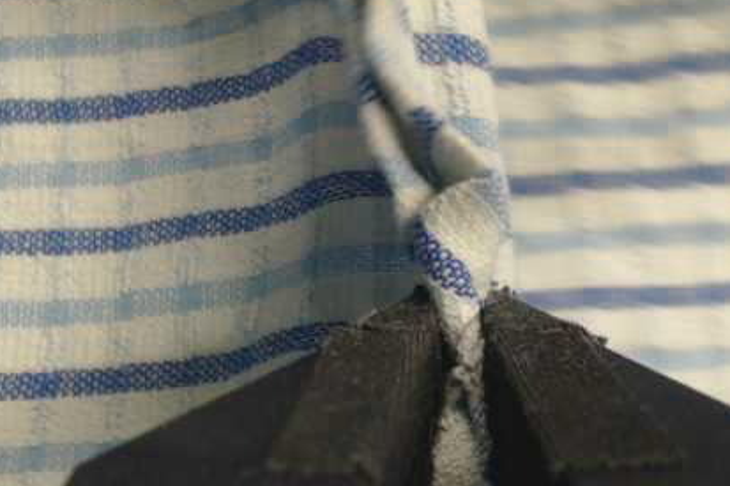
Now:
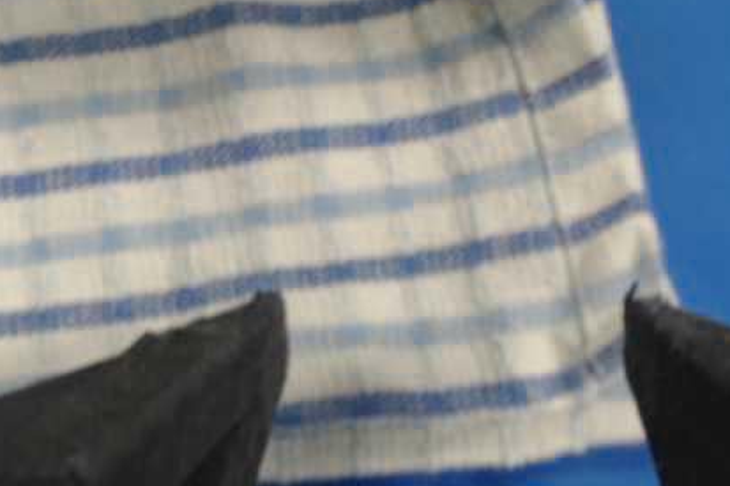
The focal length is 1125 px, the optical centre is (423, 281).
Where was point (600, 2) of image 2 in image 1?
out of view
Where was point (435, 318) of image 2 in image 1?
hidden
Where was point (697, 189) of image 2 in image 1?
out of view
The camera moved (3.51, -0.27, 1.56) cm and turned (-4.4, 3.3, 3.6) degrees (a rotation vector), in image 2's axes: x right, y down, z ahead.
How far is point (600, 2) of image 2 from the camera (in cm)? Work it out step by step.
Same point in image 1: out of view, so can't triangulate
Depth ~ 23.8 cm
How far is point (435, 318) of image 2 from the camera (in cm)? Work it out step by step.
Same point in image 1: hidden, so can't triangulate
Depth ~ 21.6 cm
